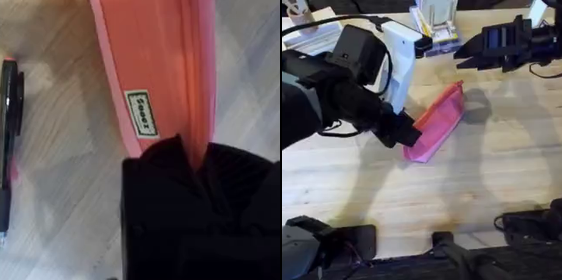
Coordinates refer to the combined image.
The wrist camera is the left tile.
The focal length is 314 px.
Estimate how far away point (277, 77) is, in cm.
29.9
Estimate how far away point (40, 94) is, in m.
0.238
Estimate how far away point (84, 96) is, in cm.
24.8
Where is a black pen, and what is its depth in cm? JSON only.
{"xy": [8, 152], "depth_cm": 23.0}
